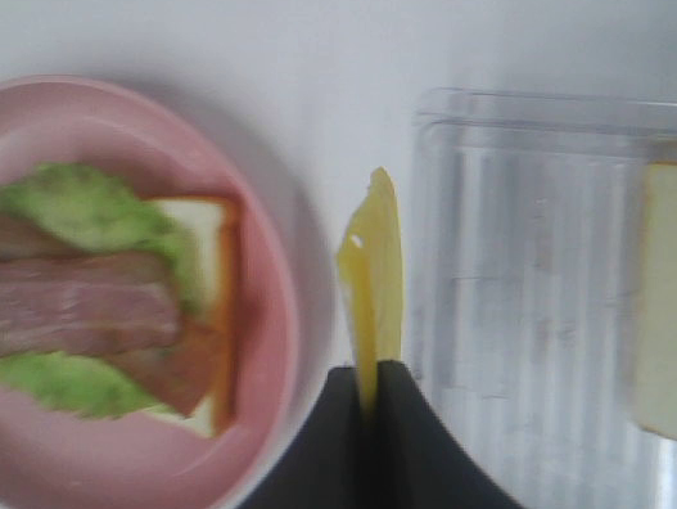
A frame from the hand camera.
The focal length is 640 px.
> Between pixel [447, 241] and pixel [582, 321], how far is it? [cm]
6.7
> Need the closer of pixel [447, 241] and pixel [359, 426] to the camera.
pixel [359, 426]
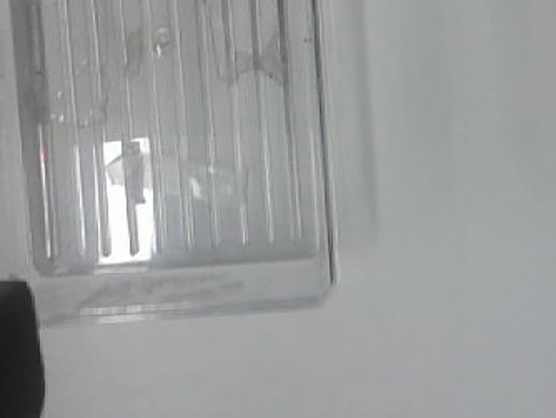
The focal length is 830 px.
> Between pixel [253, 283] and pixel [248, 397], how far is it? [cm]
4.6
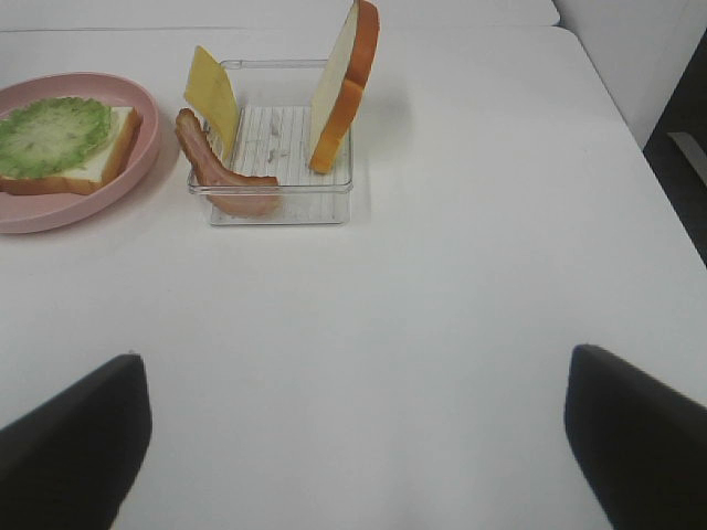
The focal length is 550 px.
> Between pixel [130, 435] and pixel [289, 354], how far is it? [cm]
28.9
